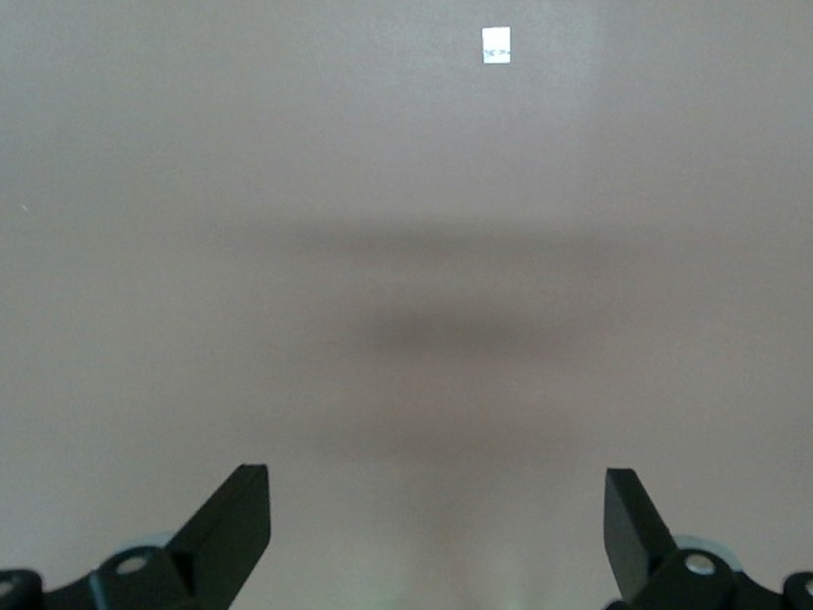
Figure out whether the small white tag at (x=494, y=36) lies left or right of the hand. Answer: right
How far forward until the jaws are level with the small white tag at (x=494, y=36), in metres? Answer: 0.368
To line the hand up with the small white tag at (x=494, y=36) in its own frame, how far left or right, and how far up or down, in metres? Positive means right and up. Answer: 0.027, 0.235
